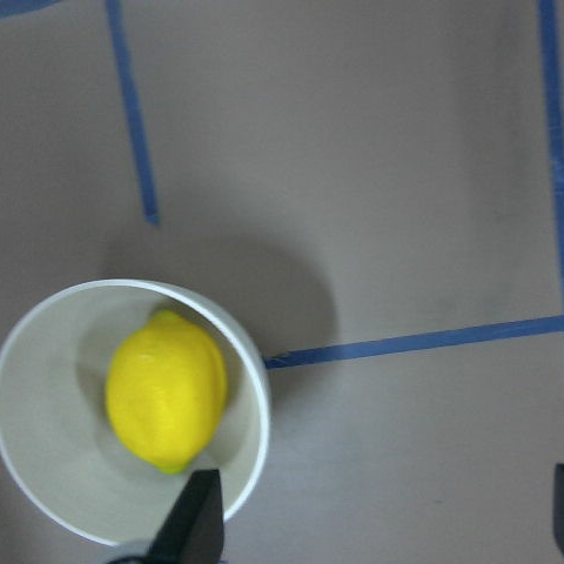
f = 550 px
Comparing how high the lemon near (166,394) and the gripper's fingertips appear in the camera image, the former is higher.
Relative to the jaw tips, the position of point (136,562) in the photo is lower.
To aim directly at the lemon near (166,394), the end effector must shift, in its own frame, down.
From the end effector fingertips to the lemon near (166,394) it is 20.0 cm.
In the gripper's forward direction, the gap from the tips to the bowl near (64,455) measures 17.5 cm.
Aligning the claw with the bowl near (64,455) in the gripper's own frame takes 18.8 cm left and 7.1 cm down.
